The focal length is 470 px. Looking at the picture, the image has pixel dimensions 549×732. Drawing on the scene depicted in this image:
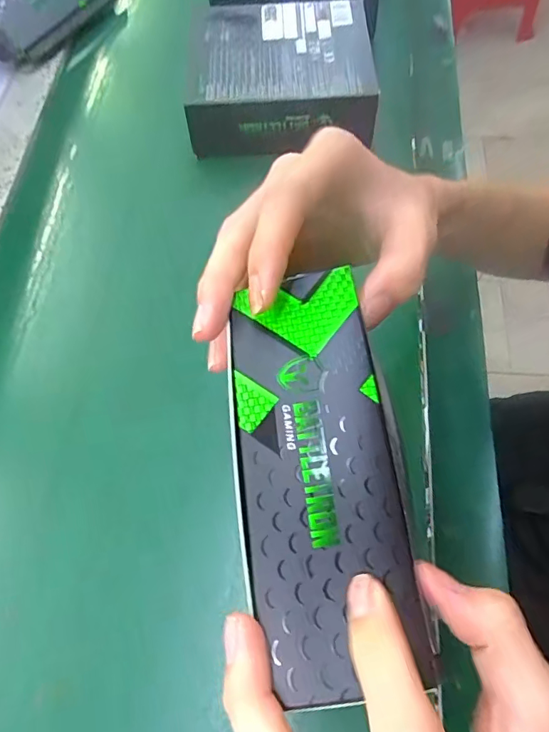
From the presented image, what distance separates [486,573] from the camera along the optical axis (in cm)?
30.4

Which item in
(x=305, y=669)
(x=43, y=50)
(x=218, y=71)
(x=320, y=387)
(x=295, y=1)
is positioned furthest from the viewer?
(x=43, y=50)

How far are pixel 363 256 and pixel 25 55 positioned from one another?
0.533m

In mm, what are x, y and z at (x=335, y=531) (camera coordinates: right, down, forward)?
(21, 57, 153)

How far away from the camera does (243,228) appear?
208 mm

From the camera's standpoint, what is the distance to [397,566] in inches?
5.75

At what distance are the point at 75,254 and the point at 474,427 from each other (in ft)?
1.276

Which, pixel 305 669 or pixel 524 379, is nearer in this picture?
pixel 305 669

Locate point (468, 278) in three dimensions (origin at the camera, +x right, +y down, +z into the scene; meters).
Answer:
(0.166, -0.070, 0.409)

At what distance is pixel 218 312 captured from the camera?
0.638 ft

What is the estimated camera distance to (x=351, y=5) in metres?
0.545

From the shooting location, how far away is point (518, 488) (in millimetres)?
413

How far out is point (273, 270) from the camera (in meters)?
0.185

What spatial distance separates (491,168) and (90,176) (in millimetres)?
1491

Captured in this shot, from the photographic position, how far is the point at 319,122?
0.498m

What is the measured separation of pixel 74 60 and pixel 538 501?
2.316ft

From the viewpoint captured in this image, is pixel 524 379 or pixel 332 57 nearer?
pixel 332 57

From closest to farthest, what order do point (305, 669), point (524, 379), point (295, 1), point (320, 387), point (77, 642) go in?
point (305, 669), point (320, 387), point (77, 642), point (295, 1), point (524, 379)

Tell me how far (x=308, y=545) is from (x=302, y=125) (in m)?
0.456

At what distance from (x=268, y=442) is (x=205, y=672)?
218mm

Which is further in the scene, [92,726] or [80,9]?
[80,9]

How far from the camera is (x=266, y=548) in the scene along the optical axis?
153mm

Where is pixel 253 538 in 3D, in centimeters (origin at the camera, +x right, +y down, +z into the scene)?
(-0.7, 6.0, 15.6)
